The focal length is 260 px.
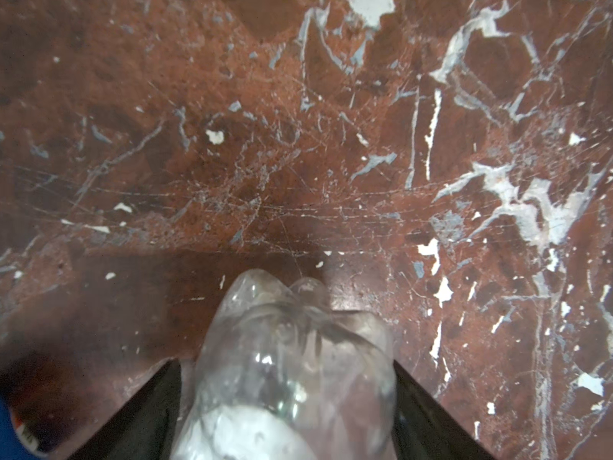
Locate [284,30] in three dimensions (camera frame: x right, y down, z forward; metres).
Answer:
(-0.009, -0.069, 0.094)

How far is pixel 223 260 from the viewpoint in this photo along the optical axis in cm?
10.3

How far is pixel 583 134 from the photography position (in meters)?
0.141

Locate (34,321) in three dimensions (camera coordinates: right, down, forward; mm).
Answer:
(-104, 33, 88)

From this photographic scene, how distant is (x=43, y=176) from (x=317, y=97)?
103 mm

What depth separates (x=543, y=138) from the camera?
0.444 ft

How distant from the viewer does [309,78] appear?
100 millimetres

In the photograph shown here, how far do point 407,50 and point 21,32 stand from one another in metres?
0.136

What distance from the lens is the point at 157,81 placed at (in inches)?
3.38

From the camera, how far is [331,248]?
0.116 m

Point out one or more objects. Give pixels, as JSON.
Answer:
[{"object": "clear bottle", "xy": [288, 358]}]

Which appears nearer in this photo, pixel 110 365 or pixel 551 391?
pixel 110 365

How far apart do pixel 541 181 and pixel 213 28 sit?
163 millimetres

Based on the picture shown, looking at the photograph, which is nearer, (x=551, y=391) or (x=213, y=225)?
(x=213, y=225)

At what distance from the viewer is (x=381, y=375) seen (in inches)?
3.14

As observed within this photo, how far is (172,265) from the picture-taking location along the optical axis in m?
0.098

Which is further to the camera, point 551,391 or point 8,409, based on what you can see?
point 551,391

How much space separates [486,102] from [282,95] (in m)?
0.092
